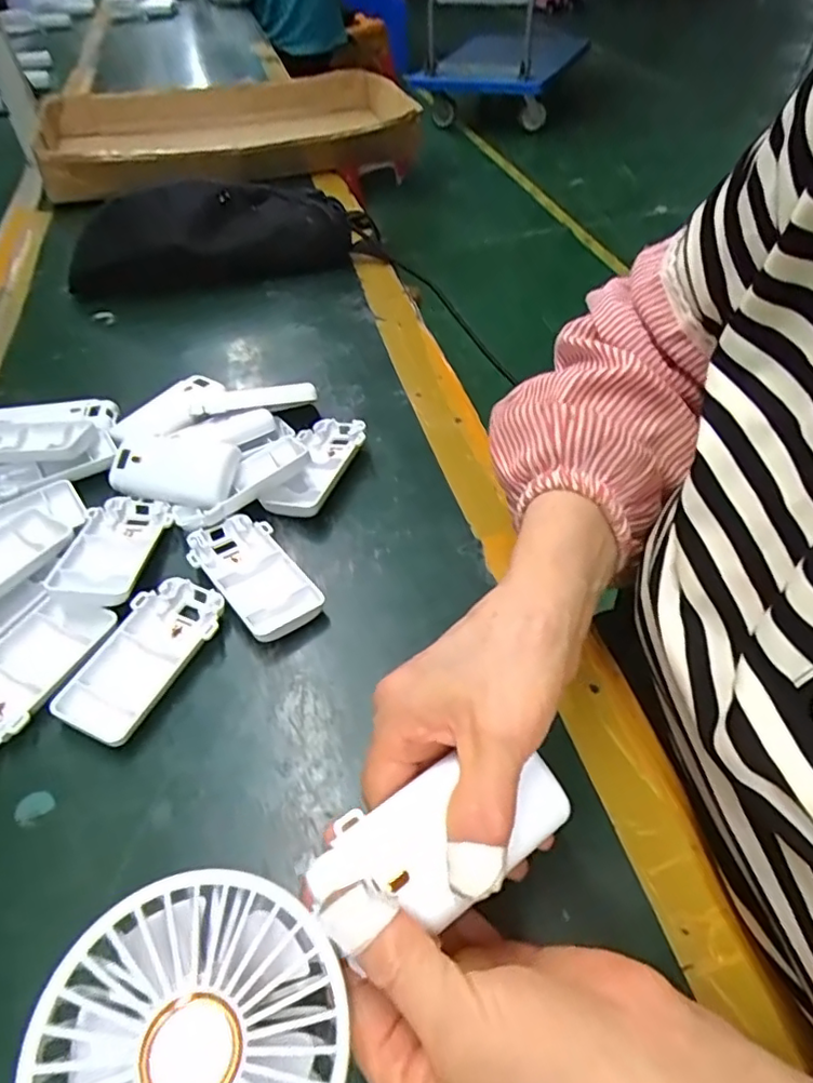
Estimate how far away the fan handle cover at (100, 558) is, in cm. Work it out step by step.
Opposite edges: (139, 499), (78, 602)
Actual span ≈ 7.2 cm
Span in the image = √((139 − 78)² + (602 − 499)²) = 120 px
Focal length ≈ 630 px
Distance from the camera = focal length × actual span / span in the image = 630 × 7.2 / 120 = 37.8 cm
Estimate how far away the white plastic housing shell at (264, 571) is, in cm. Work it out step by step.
Opposite edges: (216, 526), (296, 630)
Actual span ≈ 7.8 cm
Span in the image = √((296 − 216)² + (630 − 526)²) = 131 px
Distance from the camera = focal length × actual span / span in the image = 630 × 7.8 / 131 = 37.5 cm
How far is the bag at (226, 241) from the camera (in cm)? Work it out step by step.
Opposite edges: (71, 259), (347, 214)
Actual span ≈ 28.0 cm
Span in the image = √((347 − 71)² + (259 − 214)²) = 280 px
Distance from the camera = focal length × actual span / span in the image = 630 × 28.0 / 280 = 63.0 cm
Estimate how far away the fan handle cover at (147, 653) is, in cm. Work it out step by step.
Opposite edges: (198, 585), (80, 732)
Actual span ≈ 10.1 cm
Span in the image = √((198 − 80)² + (732 − 585)²) = 189 px
Distance from the camera = focal length × actual span / span in the image = 630 × 10.1 / 189 = 33.7 cm
